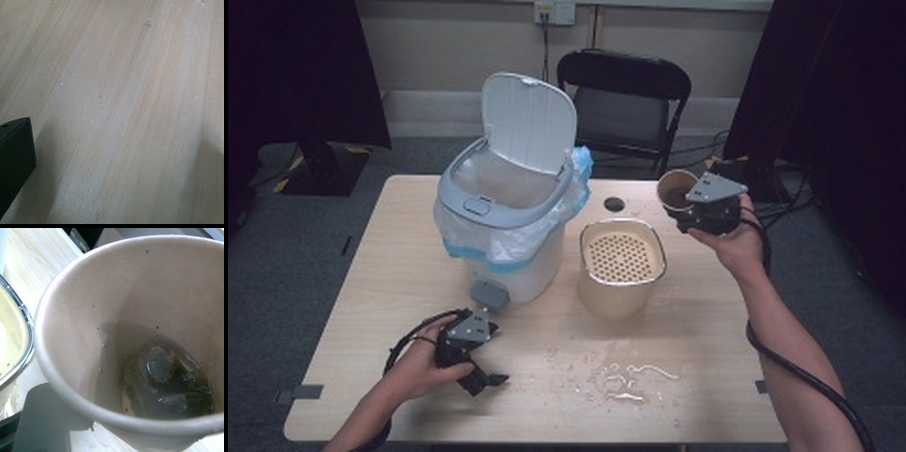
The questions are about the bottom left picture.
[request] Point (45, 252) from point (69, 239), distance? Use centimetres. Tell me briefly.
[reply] The direct distance between point (45, 252) and point (69, 239) works out to 9.2 centimetres.
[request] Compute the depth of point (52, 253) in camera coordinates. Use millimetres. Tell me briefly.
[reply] The range from the camera to point (52, 253) is 408 millimetres.
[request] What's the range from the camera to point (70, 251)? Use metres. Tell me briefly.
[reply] The camera is separated from point (70, 251) by 0.439 metres.
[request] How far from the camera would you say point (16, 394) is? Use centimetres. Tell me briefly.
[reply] The range from the camera to point (16, 394) is 22.9 centimetres.
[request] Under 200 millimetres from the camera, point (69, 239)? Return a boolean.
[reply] false
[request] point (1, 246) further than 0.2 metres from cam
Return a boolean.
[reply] true
